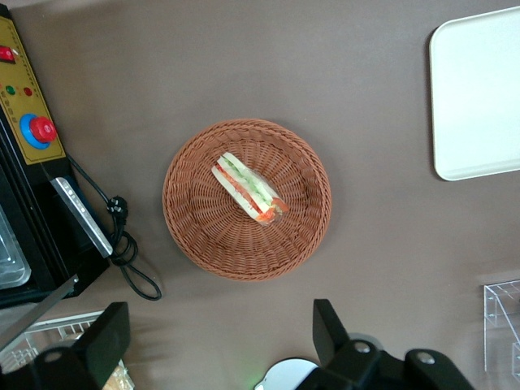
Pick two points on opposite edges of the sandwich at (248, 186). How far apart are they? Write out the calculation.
Actual span ≈ 5.5 cm
Edge pixels: (236, 200), (259, 176)
Apparent span = √((259 - 236)² + (200 - 176)²) = 33 px
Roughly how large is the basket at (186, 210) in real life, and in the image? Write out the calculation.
Actual span ≈ 29.1 cm
Edge pixels: (162, 200), (331, 200)
Apparent span = 331 - 162 = 169 px
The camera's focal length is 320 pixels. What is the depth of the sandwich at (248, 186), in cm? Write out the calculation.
Depth = focal length · actual span / apparent span = 320 · 5.5 / 33 = 53.3 cm
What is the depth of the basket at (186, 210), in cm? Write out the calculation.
Depth = focal length · actual span / apparent span = 320 · 29.1 / 169 = 55.1 cm
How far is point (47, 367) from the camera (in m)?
0.095
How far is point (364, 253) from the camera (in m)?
0.621
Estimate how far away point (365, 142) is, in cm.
56.5
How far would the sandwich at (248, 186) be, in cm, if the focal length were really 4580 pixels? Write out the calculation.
Depth = focal length · actual span / apparent span = 4580 · 5.5 / 33 = 763.3 cm
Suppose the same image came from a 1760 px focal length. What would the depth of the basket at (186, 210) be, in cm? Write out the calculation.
Depth = focal length · actual span / apparent span = 1760 · 29.1 / 169 = 303.1 cm
